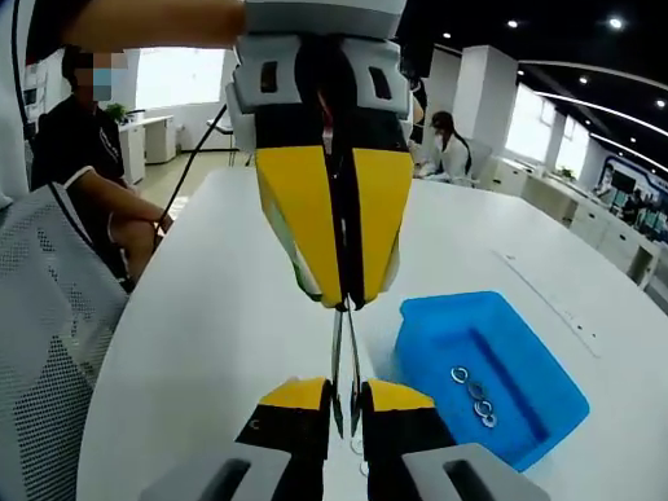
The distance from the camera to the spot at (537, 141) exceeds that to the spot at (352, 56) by 3928mm.
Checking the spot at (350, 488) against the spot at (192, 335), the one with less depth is the spot at (350, 488).
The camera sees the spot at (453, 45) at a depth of 3438mm.
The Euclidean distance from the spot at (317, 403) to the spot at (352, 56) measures 143mm.
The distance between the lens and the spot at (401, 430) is 66mm.
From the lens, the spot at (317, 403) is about 81mm away.
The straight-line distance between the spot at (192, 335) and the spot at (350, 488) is 185mm.
